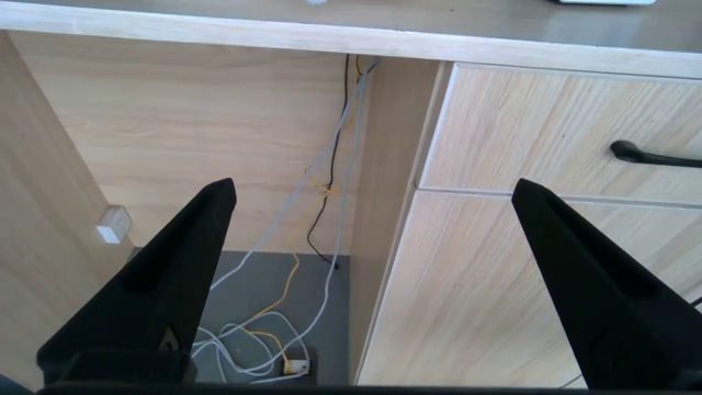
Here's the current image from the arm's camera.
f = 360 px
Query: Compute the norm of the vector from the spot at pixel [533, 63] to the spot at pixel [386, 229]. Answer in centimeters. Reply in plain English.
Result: From the spot at pixel [533, 63] to the spot at pixel [386, 229] it is 29.3 centimeters.
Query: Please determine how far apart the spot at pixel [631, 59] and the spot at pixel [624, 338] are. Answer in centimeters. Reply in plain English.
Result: The direct distance between the spot at pixel [631, 59] and the spot at pixel [624, 338] works out to 27.1 centimeters.
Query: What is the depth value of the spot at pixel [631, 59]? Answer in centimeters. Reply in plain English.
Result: From the viewpoint of this photo, the spot at pixel [631, 59] is 26.4 centimeters away.
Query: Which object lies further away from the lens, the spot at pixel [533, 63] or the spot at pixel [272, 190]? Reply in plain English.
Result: Of the spot at pixel [533, 63] and the spot at pixel [272, 190], the camera is farther from the spot at pixel [272, 190].
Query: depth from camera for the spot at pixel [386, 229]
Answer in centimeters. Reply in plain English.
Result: The spot at pixel [386, 229] lies at roughly 51.3 centimeters from the camera.
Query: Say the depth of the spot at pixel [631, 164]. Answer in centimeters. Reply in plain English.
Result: The depth at the spot at pixel [631, 164] is 34.9 centimeters.
